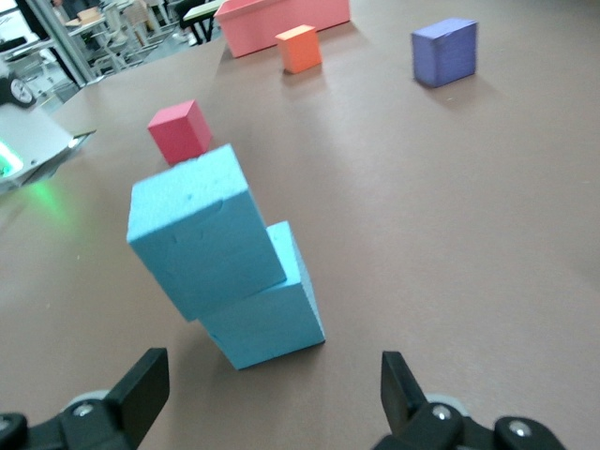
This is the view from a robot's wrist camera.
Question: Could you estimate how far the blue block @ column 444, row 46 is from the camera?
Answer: 17.1 in.

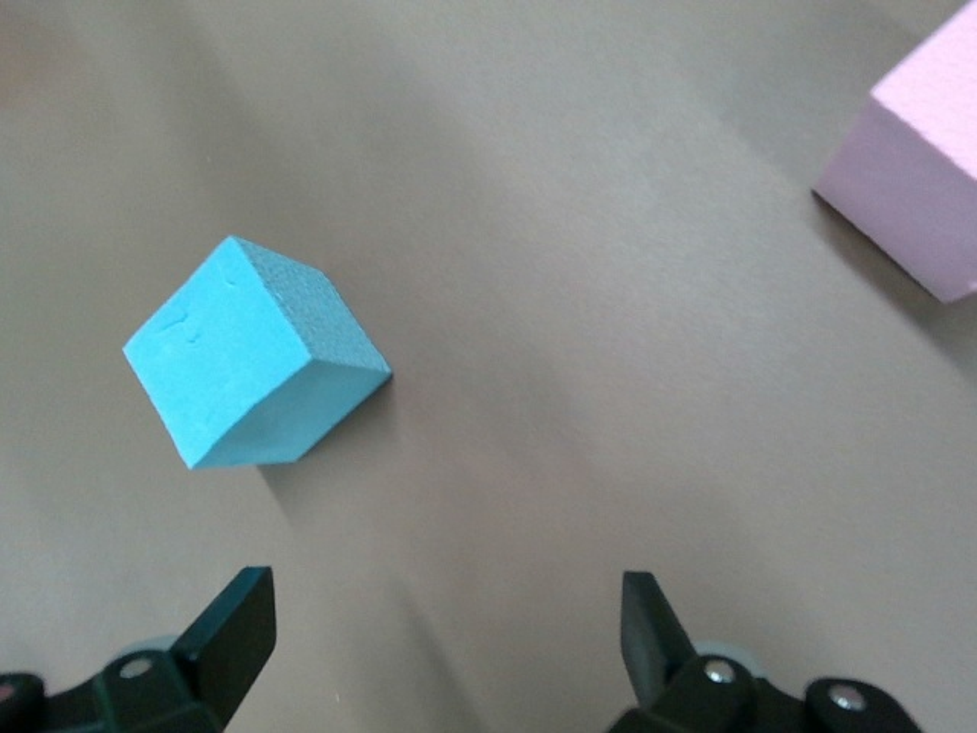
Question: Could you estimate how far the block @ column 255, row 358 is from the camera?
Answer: 8.0 in.

